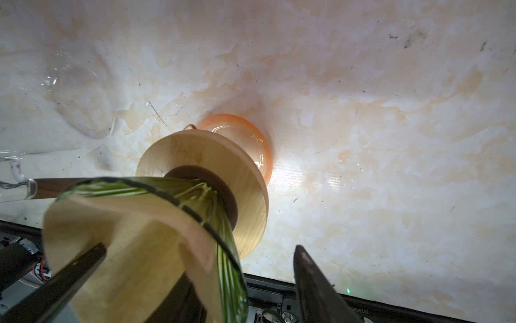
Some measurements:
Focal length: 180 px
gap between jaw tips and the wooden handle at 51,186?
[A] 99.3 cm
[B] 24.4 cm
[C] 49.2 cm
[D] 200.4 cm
[B] 24.4 cm
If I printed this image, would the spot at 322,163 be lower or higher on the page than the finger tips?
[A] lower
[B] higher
[B] higher
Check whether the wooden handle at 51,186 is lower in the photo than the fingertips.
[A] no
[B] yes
[A] no
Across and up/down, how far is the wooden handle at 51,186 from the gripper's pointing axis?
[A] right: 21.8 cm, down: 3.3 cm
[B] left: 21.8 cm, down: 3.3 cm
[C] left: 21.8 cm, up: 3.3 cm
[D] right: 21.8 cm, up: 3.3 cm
[B] left: 21.8 cm, down: 3.3 cm
